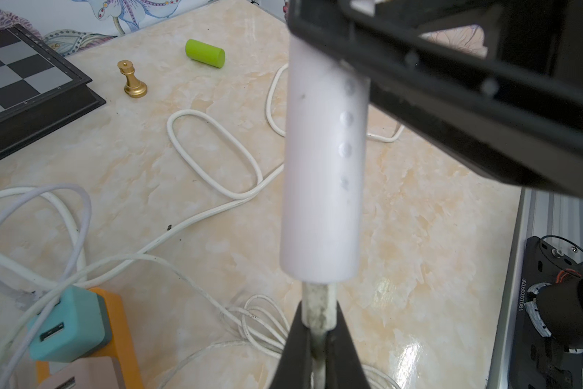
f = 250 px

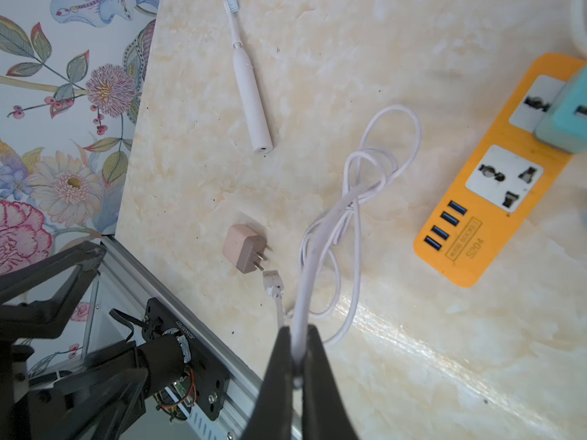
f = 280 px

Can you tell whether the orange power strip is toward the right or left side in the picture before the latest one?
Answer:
left
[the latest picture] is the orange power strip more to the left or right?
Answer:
right
